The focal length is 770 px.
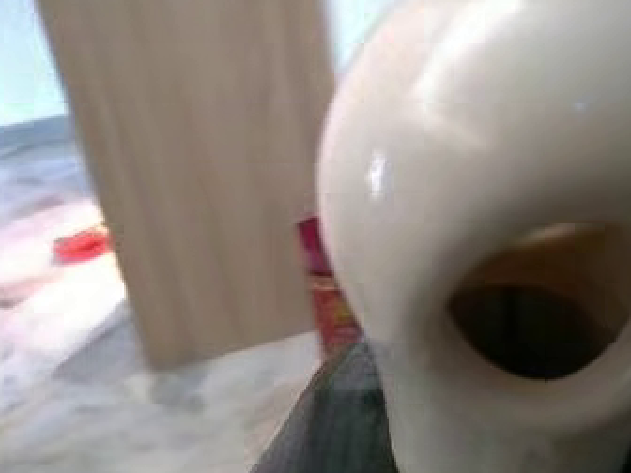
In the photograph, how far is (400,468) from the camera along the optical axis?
65 millimetres

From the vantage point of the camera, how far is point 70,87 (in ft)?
4.025

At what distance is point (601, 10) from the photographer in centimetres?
7.2

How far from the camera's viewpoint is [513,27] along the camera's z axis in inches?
2.92

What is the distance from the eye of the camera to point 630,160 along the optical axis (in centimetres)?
7.3
